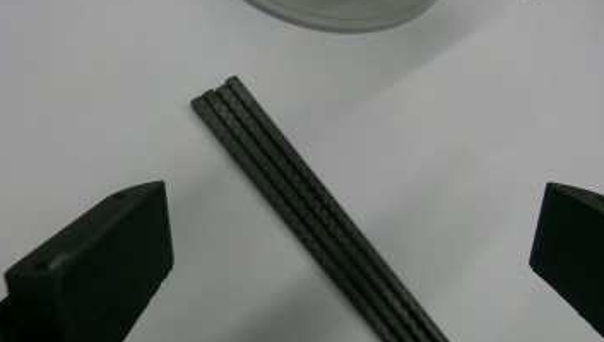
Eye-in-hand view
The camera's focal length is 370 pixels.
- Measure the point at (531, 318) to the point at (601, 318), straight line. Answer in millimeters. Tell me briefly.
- Close to 108 mm.
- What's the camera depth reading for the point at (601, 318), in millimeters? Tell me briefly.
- The point at (601, 318) sits about 69 mm away.
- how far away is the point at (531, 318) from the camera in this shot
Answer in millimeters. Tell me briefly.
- The camera is 160 mm from the point at (531, 318).
